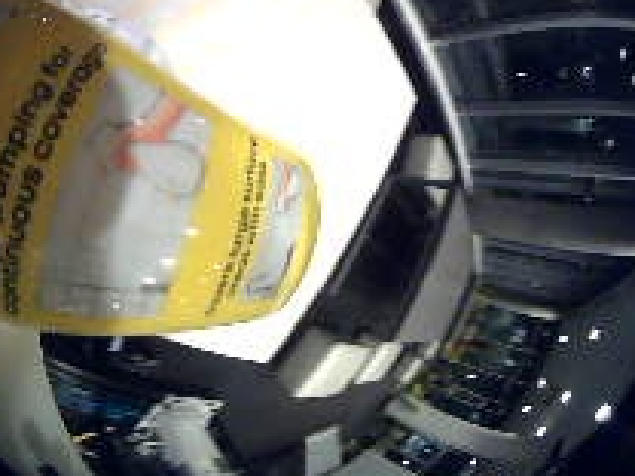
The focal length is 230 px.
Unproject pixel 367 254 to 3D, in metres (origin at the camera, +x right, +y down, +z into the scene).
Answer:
(0.365, 0.131, 1.730)

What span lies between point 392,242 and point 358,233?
18.10 inches

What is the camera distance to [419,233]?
220.4cm

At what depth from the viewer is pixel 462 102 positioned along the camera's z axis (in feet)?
6.858

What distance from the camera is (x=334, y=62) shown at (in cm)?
41.1

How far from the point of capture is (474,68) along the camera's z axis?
6.762 ft

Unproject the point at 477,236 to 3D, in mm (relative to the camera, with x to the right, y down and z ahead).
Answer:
(2808, 179, 3750)

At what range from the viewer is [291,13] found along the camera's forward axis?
30.8 centimetres

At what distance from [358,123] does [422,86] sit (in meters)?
2.090

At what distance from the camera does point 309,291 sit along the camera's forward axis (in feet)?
1.815

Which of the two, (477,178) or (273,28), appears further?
(477,178)

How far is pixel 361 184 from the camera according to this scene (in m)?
0.565

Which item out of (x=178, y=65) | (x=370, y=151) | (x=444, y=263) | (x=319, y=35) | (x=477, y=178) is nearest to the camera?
(x=178, y=65)

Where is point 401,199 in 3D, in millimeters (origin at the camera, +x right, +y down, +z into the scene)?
(693, -280, 1850)

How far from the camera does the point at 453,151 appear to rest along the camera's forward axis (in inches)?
93.69

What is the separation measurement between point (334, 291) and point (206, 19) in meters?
1.567

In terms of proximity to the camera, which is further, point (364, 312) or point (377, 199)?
point (364, 312)

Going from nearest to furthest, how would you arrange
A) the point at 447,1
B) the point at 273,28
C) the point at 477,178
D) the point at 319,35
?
1. the point at 273,28
2. the point at 319,35
3. the point at 447,1
4. the point at 477,178

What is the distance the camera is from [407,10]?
1115mm

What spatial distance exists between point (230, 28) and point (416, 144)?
6.077ft

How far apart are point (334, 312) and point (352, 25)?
163.8cm

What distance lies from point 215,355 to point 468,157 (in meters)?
3.651

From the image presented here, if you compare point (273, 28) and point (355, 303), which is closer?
point (273, 28)
